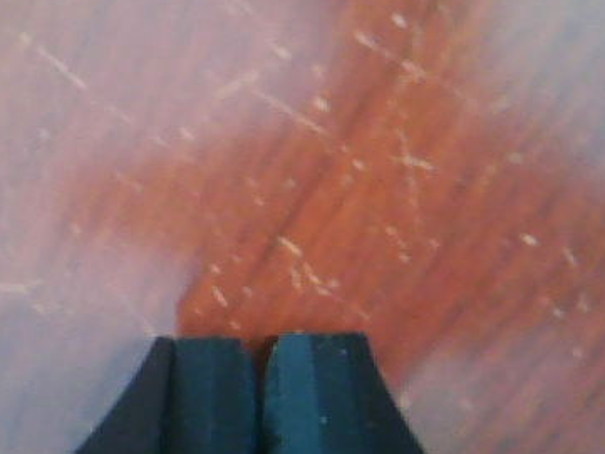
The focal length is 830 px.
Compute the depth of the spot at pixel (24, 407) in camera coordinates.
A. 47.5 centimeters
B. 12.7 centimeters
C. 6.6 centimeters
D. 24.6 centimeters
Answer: B. 12.7 centimeters
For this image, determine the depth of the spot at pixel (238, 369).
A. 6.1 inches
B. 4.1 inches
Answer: B. 4.1 inches
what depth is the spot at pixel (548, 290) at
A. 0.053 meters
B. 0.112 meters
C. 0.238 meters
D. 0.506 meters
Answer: B. 0.112 meters
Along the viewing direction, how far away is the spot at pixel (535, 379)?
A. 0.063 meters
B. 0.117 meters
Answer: B. 0.117 meters
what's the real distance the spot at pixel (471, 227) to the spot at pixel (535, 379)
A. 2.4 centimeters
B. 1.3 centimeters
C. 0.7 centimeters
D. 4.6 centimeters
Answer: A. 2.4 centimeters
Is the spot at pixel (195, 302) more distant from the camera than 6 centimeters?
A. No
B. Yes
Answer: B. Yes
